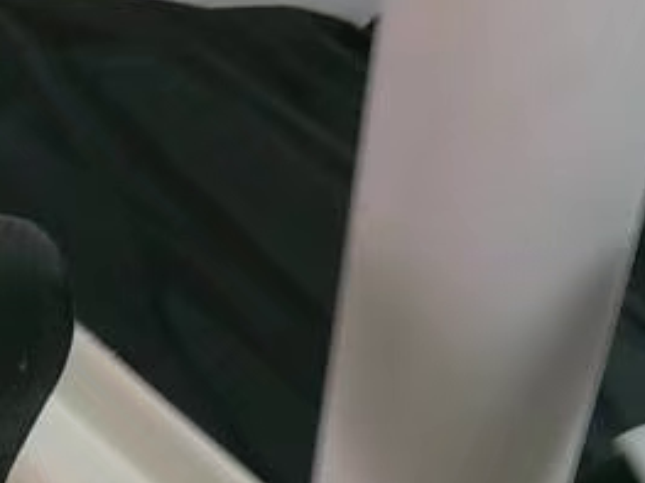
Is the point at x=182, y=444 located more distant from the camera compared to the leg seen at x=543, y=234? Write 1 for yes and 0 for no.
1
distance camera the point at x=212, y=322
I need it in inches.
It's about 16.6in away.
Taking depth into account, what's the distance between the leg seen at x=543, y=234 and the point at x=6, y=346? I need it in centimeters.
Somewhere around 5.0cm.
